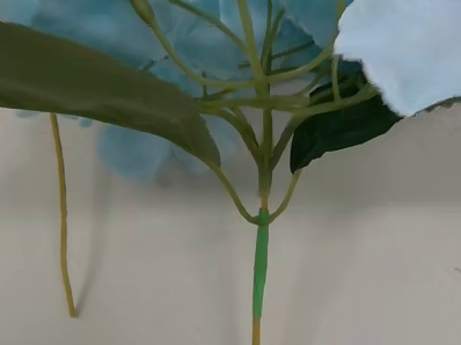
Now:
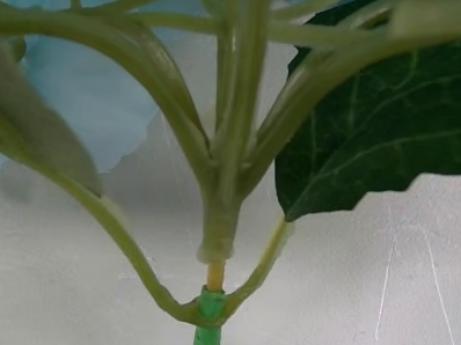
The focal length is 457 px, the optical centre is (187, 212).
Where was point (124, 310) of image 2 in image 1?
[222, 247]
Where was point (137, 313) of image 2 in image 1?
[229, 248]
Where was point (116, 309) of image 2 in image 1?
[217, 246]
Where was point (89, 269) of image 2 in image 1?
[203, 224]
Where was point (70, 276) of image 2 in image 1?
[192, 228]
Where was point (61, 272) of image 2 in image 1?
[188, 226]
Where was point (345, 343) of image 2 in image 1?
[346, 262]
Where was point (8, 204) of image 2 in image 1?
[160, 189]
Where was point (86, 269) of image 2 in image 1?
[201, 224]
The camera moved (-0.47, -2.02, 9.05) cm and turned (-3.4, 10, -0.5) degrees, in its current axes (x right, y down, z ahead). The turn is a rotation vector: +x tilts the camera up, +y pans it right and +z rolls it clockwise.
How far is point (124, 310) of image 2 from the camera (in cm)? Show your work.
In image 1: (222, 247)
Lens distortion: small
With the camera's turn undone = (222, 247) rotated by (3.4, -10, 0.5) degrees = (142, 220)
Shift in y = 220 - 310 = -90 px
Pixels from centre = 220 - 212 = 8 px
Depth = (focal length · move down - pixels from centre · move ahead) / shift = (457 · (-2.02) - 8 · 9.05) / (-90) = (-923.14 - 72.4) / (-90) = -995.54 / (-90) = 11.1 cm
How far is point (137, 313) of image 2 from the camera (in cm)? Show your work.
In image 1: (229, 248)
Lens distortion: small
With the camera's turn undone = (229, 248) rotated by (3.4, -10, 0.5) degrees = (149, 221)
Shift in y = 221 - 313 = -92 px
Pixels from centre = 221 - 212 = 9 px
Depth = (focal length · move down - pixels from centre · move ahead) / shift = (457 · (-2.02) - 9 · 9.05) / (-92) = (-923.14 - 81.45) / (-92) = -1004.59 / (-92) = 10.9 cm
